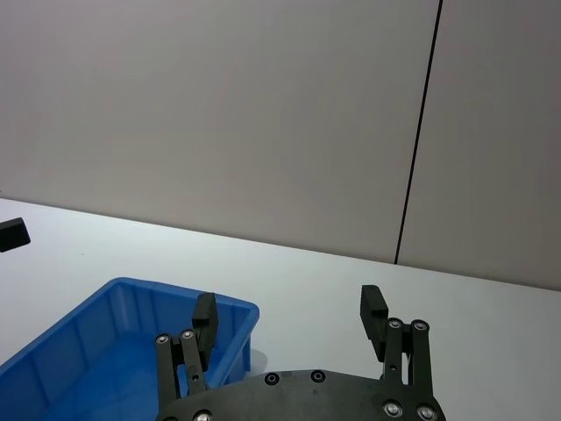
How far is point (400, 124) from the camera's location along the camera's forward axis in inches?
18.92

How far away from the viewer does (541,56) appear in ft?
1.31

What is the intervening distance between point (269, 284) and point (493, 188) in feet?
1.12

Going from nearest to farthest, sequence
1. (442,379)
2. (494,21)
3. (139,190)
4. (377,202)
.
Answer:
(442,379), (494,21), (377,202), (139,190)

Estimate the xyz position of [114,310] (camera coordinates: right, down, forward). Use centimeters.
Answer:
(-18.5, 11.1, 38.5)

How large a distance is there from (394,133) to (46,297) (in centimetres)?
53.5

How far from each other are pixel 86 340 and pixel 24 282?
0.23 metres

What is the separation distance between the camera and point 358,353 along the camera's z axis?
392 mm

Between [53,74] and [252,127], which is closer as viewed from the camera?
[252,127]

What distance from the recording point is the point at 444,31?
0.42 metres

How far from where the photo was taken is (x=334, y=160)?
0.53 metres

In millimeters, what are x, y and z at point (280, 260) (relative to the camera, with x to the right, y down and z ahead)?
(1, 81, 559)

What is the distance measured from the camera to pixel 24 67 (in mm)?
613

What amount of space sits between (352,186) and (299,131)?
0.389 feet

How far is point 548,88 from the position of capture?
0.41m

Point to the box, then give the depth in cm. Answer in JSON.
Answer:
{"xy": [83, 346], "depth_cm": 34.6}

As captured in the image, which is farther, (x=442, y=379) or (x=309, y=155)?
(x=309, y=155)

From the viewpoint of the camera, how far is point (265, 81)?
0.51 m
